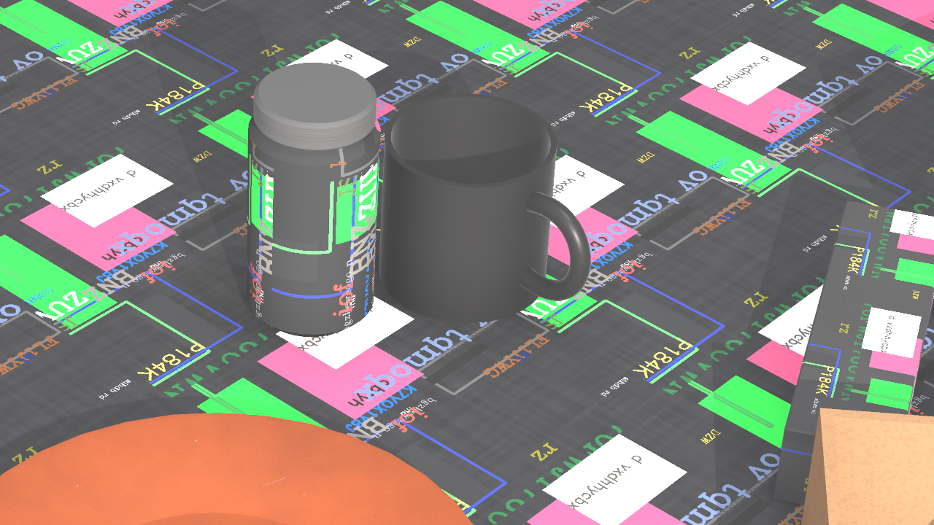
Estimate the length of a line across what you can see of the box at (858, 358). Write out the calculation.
Real span ≈ 5.1 cm
Edges: (807, 345), (916, 374)
Apparent span = √((916 − 807)² + (374 − 345)²) = 113 px
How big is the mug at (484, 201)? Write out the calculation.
Real span ≈ 11.2 cm
Edges: (484, 95), (484, 321)
Apparent span = 321 − 95 = 226 px
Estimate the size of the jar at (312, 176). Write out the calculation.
Real span ≈ 12.9 cm
Edges: (310, 336), (315, 63)
Apparent span = √((315 − 310)² + (336 − 63)²) = 273 px
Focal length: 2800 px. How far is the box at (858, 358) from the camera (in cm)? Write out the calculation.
Depth = focal length × real span / apparent span = 2800 × 5.1 / 113 = 126.4 cm
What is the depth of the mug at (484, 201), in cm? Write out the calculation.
Depth = focal length × real span / apparent span = 2800 × 11.2 / 226 = 138.8 cm
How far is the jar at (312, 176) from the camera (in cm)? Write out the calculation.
Depth = focal length × real span / apparent span = 2800 × 12.9 / 273 = 132.3 cm
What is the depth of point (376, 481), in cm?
121.7
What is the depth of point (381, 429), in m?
1.271
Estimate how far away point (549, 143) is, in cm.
133.4
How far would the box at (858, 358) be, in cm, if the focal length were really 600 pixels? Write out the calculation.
Depth = focal length × real span / apparent span = 600 × 5.1 / 113 = 27.1 cm
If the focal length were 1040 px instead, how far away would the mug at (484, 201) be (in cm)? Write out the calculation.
Depth = focal length × real span / apparent span = 1040 × 11.2 / 226 = 51.5 cm
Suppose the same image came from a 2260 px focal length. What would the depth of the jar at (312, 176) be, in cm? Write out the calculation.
Depth = focal length × real span / apparent span = 2260 × 12.9 / 273 = 106.8 cm
